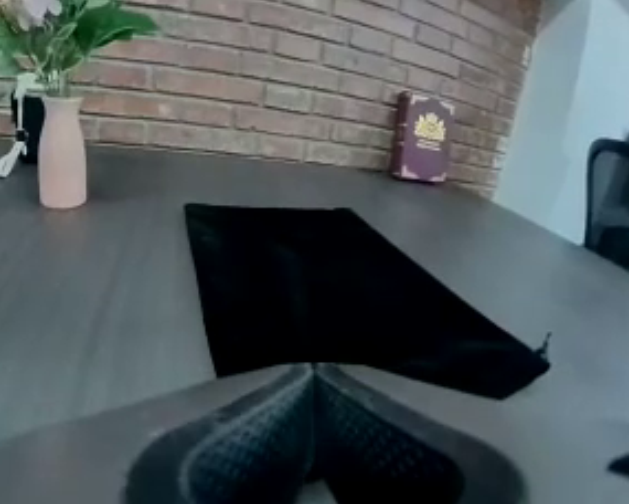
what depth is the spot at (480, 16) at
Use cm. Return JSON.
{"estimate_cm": 75.3}
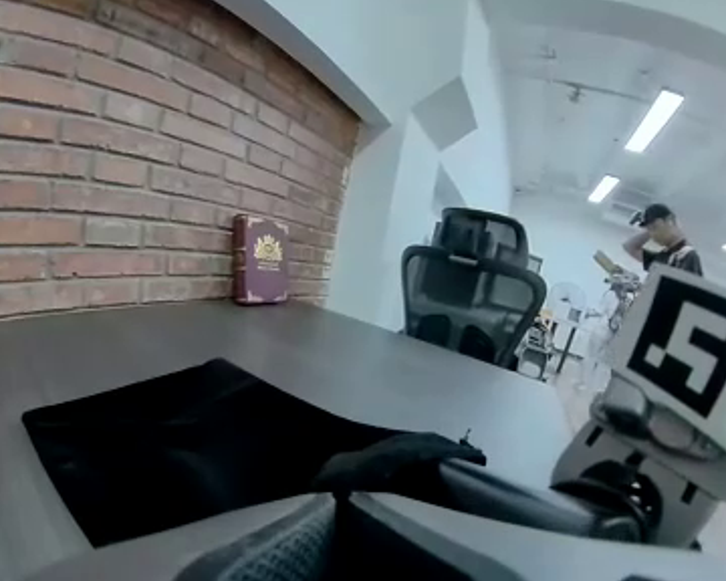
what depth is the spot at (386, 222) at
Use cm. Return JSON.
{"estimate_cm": 108.9}
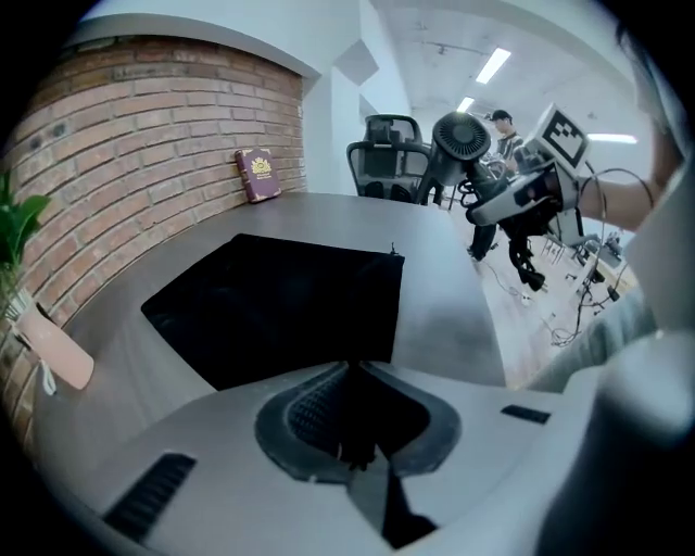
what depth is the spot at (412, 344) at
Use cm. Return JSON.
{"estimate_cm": 14.4}
